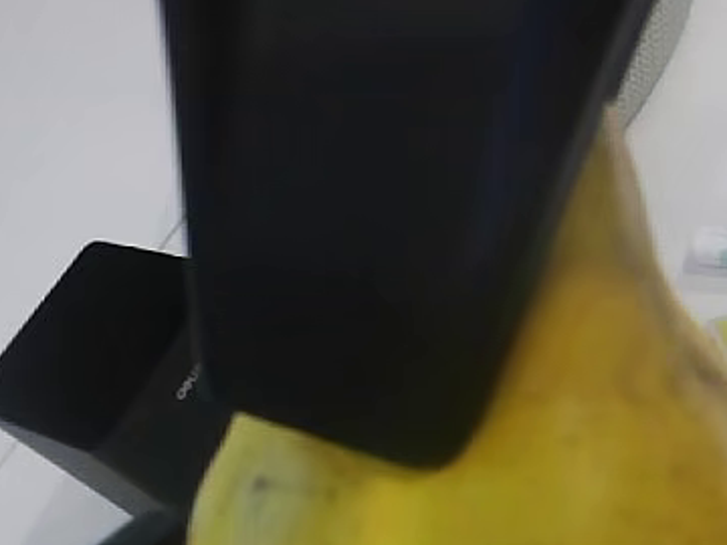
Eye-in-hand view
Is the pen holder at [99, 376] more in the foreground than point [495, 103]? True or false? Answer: false
